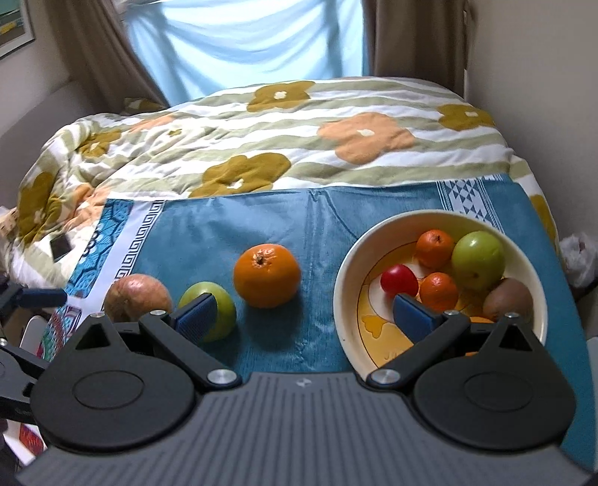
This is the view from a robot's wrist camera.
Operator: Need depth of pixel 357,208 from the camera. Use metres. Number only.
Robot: 0.330
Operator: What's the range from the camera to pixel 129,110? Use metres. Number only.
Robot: 1.352
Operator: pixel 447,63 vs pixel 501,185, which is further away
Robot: pixel 447,63
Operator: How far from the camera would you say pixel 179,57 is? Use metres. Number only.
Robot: 1.265
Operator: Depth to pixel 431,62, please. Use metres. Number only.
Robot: 1.118
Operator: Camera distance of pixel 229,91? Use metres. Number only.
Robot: 1.142
